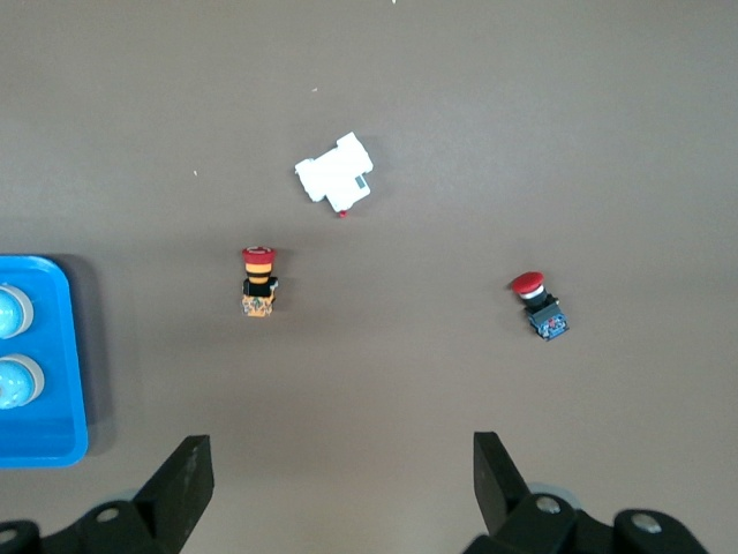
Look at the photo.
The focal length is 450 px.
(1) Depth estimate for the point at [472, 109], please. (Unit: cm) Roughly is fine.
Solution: From the viewpoint of this photo, the point at [472, 109] is 51 cm away.
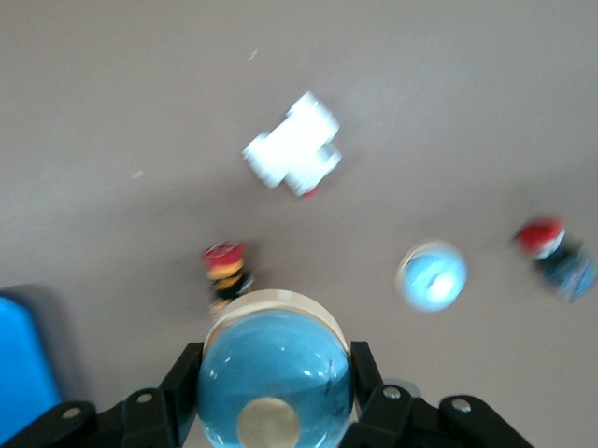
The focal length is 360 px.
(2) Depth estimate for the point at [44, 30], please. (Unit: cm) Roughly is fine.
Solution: From the viewpoint of this photo, the point at [44, 30] is 34 cm away.
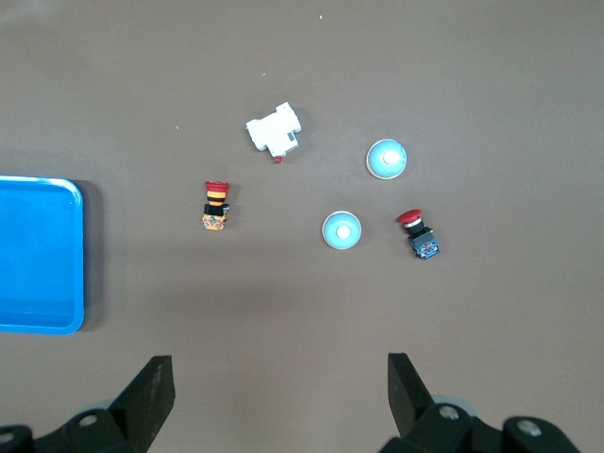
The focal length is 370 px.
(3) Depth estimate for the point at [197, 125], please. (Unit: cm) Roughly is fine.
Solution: From the viewpoint of this photo, the point at [197, 125] is 60 cm away.
